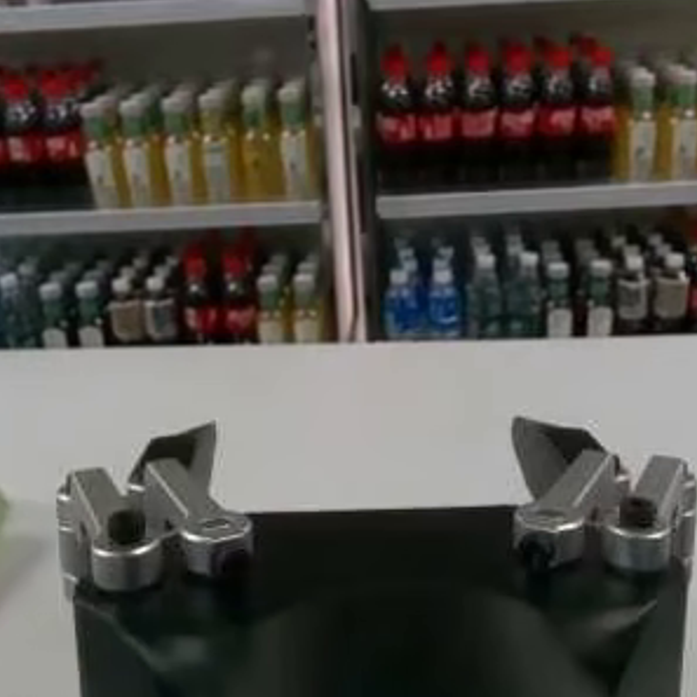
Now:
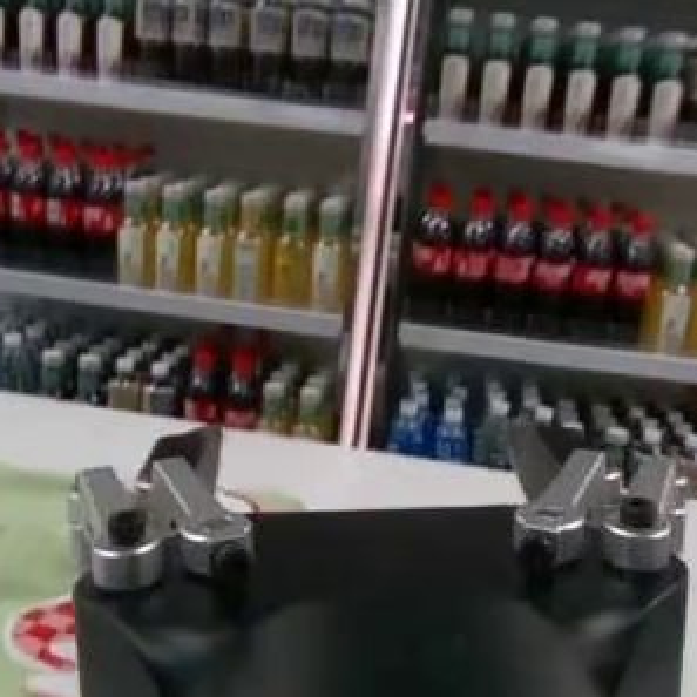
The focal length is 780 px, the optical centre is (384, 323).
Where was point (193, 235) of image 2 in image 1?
[159, 147]
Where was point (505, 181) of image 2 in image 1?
[459, 35]
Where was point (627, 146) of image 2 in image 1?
out of view
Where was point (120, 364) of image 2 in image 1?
[117, 285]
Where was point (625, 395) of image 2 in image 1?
[605, 225]
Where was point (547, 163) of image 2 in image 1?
[497, 8]
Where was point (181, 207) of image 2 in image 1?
[141, 121]
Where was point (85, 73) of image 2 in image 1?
out of view
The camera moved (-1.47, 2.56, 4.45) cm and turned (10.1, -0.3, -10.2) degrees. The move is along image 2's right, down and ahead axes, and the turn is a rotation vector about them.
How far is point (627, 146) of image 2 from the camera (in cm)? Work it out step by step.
Match in image 1: out of view, so can't triangulate
Depth by eye ≈ 132.3 cm
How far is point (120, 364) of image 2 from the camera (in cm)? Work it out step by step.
Match in image 1: (117, 285)
Lens distortion: small
Corrected for the turn = (117, 285) rotated by (-10.1, 0.3, 10.2) degrees = (120, 376)
Disparity in y = 376 − 364 = 12 px
Pixels from centre = 376 − 323 = 53 px
Depth = (focal length × move down − pixels from centre × move ahead) ÷ disparity = (780 × 2.56 − 53 × 4.45) ÷ 12 = (1996.8 − 235.85) ÷ 12 = 1760.95 ÷ 12 = 146.7 cm
